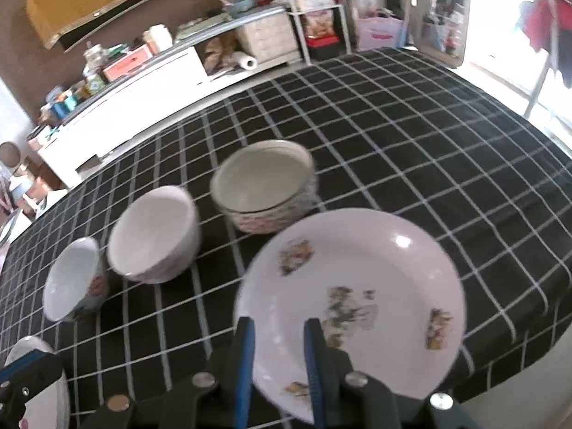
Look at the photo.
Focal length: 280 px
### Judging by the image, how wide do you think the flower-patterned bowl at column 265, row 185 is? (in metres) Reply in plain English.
The physical width of the flower-patterned bowl at column 265, row 185 comes out to 0.100 metres.

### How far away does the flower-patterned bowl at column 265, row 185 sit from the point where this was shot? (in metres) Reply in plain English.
The flower-patterned bowl at column 265, row 185 lies at roughly 0.279 metres from the camera.

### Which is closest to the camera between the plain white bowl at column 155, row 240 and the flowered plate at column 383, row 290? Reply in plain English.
Between the plain white bowl at column 155, row 240 and the flowered plate at column 383, row 290, the one closer to the camera is the flowered plate.

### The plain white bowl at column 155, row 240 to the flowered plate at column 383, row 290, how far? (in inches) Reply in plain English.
Measured in 3D, the distance from the plain white bowl at column 155, row 240 to the flowered plate at column 383, row 290 is 10.0 inches.

